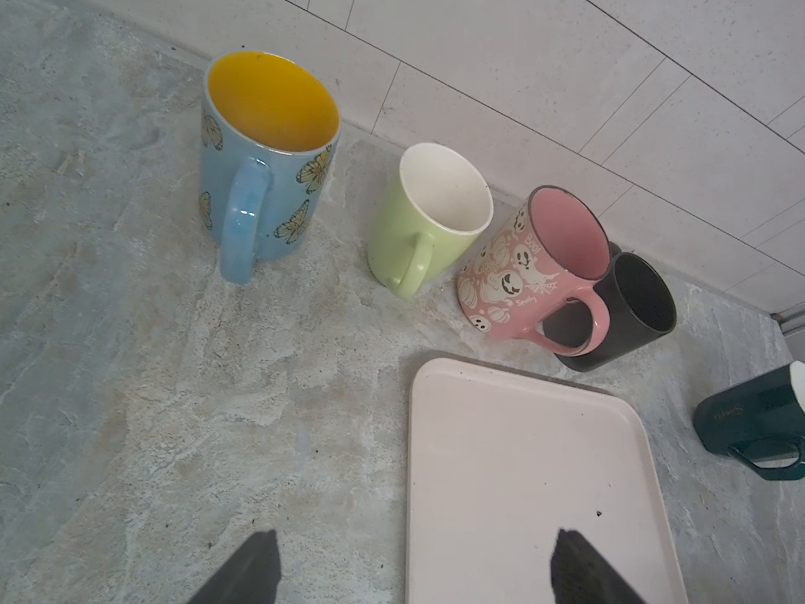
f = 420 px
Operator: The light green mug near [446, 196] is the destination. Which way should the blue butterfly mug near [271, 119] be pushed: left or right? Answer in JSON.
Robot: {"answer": "right"}
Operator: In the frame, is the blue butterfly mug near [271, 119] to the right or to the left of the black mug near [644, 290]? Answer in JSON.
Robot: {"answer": "left"}
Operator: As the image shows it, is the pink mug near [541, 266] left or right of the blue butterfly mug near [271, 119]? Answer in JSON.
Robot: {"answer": "right"}
